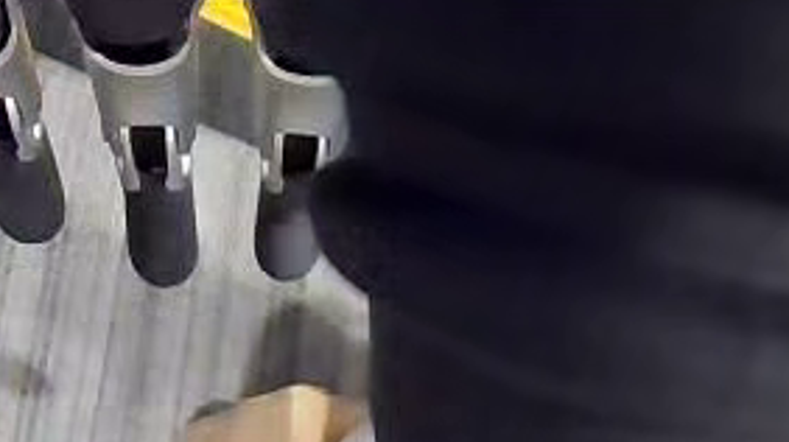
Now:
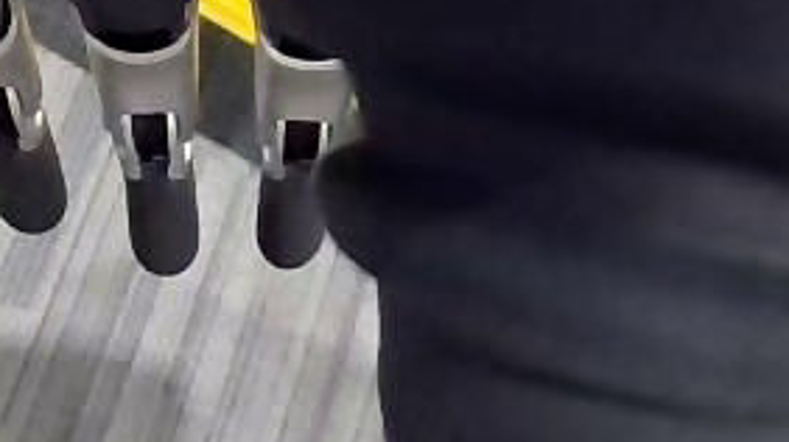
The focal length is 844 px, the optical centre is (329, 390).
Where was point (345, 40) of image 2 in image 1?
on the gripper
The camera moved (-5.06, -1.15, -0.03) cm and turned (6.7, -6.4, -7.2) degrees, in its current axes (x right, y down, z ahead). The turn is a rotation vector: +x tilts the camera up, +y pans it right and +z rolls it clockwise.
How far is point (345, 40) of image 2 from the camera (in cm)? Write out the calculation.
Match in image 1: it moves with the camera, so can't triangulate
Estimated depth ≈ 6.3 cm
